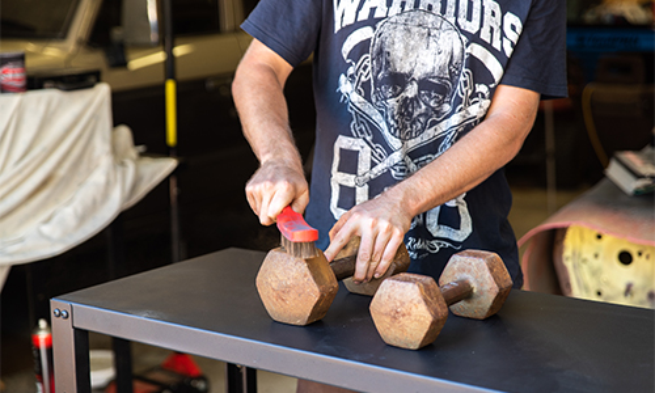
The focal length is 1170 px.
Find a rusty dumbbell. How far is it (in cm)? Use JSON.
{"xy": [312, 282], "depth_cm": 180.6}
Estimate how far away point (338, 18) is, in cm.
227.7
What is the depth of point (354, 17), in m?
2.263
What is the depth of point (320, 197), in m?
2.362
